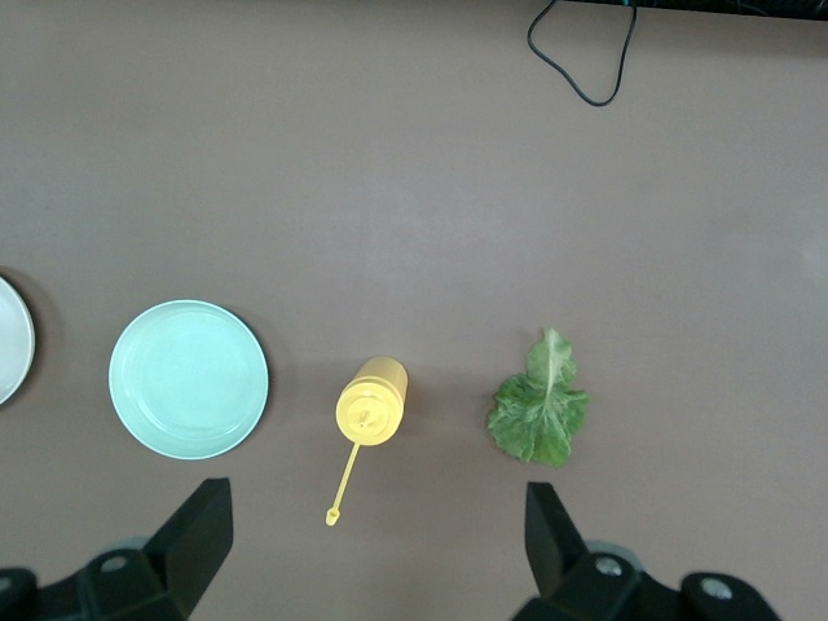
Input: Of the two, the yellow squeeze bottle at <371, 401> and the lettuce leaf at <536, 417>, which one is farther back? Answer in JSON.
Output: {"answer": "lettuce leaf"}
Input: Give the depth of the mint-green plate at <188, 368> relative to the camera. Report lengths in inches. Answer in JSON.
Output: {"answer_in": 24.9}
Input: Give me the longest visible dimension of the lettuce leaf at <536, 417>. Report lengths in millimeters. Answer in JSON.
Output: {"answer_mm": 156}
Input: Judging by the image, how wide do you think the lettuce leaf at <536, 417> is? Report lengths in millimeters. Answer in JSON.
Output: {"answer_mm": 107}
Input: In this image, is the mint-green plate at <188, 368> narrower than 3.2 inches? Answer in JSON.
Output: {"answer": false}
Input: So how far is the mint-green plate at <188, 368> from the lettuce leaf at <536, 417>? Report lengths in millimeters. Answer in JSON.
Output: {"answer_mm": 440}
